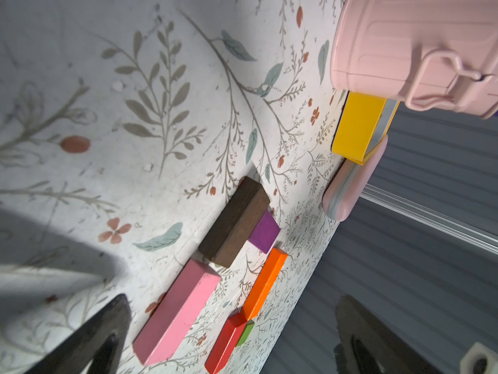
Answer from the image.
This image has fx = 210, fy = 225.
in gripper frame, up/down to the dark brown block at [232, 229] (centimeters)?
0.1 up

In this image, how far are the gripper's fingertips from the orange bar at [253, 304] (centimeters)? Just the number.
19.0

Compute the depth of the dark brown block at [232, 229] in camera coordinates. (Unit: centimeters) Just the number.
14.1

